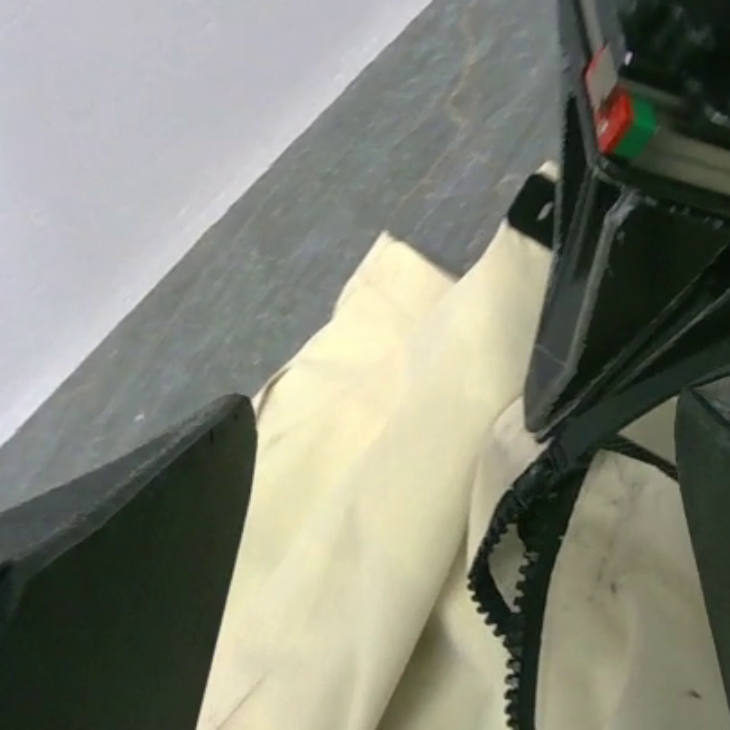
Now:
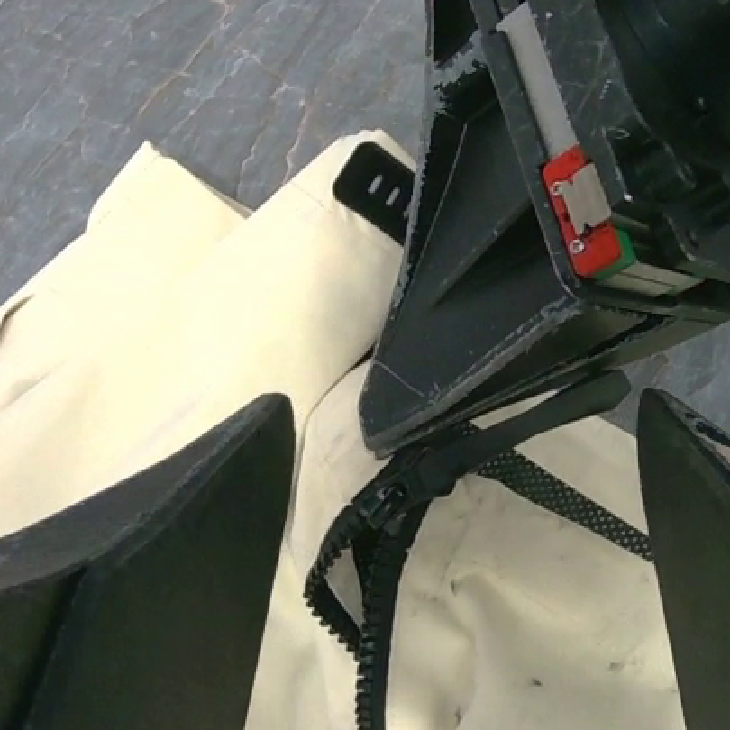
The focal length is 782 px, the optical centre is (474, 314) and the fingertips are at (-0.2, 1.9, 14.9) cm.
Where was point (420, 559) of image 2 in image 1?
[576, 548]
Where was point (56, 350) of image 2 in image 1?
[304, 408]
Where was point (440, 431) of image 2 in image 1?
[585, 402]
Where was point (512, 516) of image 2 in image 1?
[668, 505]
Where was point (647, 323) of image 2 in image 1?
out of view
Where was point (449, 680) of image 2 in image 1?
[604, 685]
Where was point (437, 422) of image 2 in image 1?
[577, 391]
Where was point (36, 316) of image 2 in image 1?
[291, 383]
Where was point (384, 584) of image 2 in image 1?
[538, 572]
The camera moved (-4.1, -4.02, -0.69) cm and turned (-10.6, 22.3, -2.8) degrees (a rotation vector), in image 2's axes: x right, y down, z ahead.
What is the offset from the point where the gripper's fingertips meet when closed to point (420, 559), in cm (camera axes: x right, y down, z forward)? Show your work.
Same point in image 1: (576, 548)
Lens distortion: small
With the camera's turn undone = (576, 548) rotated by (10.6, -22.3, 2.8) degrees = (259, 397)
Parallax in y = 397 - 559 = -162 px
Pixels from centre = 397 - 314 = 83 px
Depth = (focal length * move down - pixels from centre * move ahead) / parallax = (782 * (-4.02) - 83 * (-0.69)) / (-162) = (-3143.64 - (-57.27)) / (-162) = -3086.37 / (-162) = 19.1 cm
Right of the camera = (x - centre x) * depth / focal length = (420 - 474) * 19.1 / 782 = -1.3 cm
Down from the camera = (y - centre y) * depth / focal length = (559 - 314) * 19.1 / 782 = 6.0 cm
From the fingertips = (right, down, depth) - fingertips = (-1.3, 6.0, 19.1) - (-0.2, 1.9, 14.9) = (-1.1, 4.1, 4.2) cm
Between the fingers? no
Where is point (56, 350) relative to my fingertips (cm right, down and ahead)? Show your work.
Same point in image 1: (304, 408)
Lens distortion: small
With the camera's turn undone = (304, 408) rotated by (10.6, -22.3, 2.8) degrees = (-65, 246)
Parallax in x = -65 - 56 = -121 px
Pixels from centre = -65 - 474 = -539 px
Depth = (focal length * move right - pixels from centre * move ahead) / parallax = (782 * (-4.1) - (-539) * (-0.69)) / (-121) = (-3206.2 - 371.91) / (-121) = -3578.11 / (-121) = 29.6 cm
Right of the camera = (x - centre x) * depth / focal length = (56 - 474) * 29.6 / 782 = -15.8 cm
Down from the camera = (y - centre y) * depth / focal length = (350 - 314) * 29.6 / 782 = 1.4 cm
From the fingertips = (right, down, depth) - fingertips = (-15.8, 1.4, 29.6) - (-0.2, 1.9, 14.9) = (-15.6, -0.5, 14.7) cm
Between the fingers? no
